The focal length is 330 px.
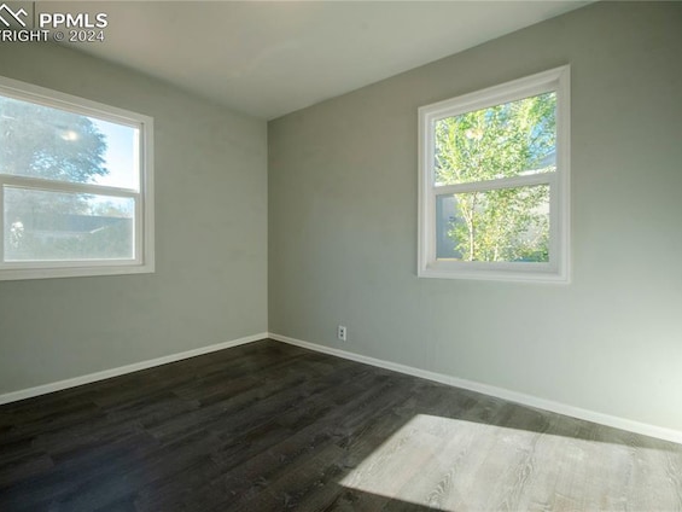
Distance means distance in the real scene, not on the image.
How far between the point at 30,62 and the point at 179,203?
4.84ft

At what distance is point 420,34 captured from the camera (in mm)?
2494

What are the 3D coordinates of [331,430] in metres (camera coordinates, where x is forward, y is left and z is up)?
(2.09, 0.06, -1.11)

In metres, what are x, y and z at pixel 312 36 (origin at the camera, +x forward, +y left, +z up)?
(2.54, 0.22, 1.69)

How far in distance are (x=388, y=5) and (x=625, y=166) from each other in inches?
73.2

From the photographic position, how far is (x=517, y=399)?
2.46 meters

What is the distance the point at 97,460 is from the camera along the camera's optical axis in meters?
1.80

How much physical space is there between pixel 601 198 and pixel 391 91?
6.47 feet

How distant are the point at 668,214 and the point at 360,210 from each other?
7.45ft

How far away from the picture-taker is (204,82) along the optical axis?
3260 millimetres

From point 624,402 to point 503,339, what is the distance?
2.50 feet

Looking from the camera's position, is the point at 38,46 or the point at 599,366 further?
the point at 38,46

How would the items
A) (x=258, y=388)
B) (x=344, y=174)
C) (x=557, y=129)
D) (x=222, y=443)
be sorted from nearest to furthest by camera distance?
1. (x=222, y=443)
2. (x=557, y=129)
3. (x=258, y=388)
4. (x=344, y=174)

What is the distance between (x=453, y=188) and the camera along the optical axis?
283 cm

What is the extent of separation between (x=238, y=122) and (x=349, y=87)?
1.44 meters

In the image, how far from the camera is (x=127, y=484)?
1614mm

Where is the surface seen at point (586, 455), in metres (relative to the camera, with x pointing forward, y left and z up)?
(1.82, -1.36, -1.11)

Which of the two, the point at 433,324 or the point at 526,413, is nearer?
the point at 526,413

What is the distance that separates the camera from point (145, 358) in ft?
10.4

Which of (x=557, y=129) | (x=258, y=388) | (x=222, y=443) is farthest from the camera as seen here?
(x=258, y=388)

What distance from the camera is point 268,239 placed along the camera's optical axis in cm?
430

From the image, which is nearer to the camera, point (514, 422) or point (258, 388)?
point (514, 422)

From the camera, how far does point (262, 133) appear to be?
4201 mm
